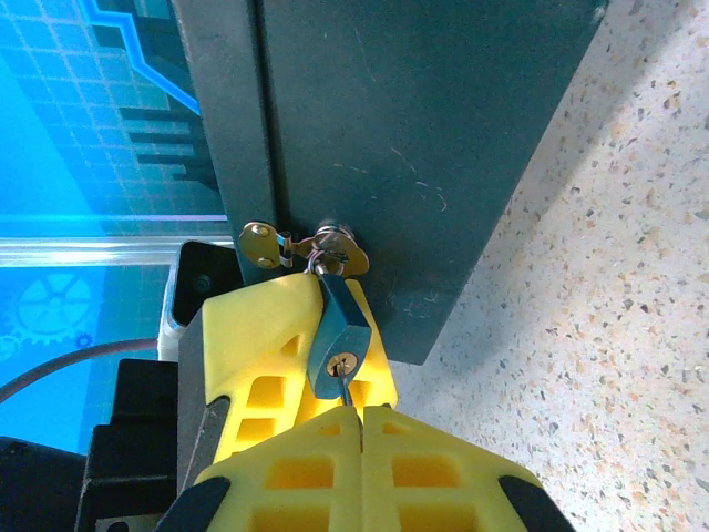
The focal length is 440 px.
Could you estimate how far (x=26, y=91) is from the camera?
540 mm

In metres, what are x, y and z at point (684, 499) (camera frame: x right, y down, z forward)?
(0.083, 0.058, 0.109)

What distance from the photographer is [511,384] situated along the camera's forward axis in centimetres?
18.7

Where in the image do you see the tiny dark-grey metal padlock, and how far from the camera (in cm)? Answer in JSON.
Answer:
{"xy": [335, 334], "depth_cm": 10.5}

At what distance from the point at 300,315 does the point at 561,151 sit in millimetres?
109

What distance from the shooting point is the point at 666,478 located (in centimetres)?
11.4

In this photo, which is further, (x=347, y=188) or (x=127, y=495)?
(x=127, y=495)

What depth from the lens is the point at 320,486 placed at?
0.241ft

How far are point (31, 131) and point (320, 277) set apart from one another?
67.5cm

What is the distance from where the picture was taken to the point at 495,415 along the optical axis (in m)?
0.20

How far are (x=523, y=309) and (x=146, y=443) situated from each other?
14.8cm

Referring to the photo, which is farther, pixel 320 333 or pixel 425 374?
pixel 425 374

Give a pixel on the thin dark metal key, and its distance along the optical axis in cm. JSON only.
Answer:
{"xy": [345, 391], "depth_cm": 11.3}

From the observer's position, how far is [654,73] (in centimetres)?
11.5

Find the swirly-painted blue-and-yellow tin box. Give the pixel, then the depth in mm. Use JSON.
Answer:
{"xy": [443, 133], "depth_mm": 97}

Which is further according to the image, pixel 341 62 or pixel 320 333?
pixel 320 333

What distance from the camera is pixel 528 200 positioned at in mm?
171

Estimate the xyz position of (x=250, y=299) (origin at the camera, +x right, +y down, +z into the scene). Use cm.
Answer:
(-2.9, 0.8, 12.0)

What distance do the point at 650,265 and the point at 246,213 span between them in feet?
0.36

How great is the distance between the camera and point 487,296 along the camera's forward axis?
206 millimetres
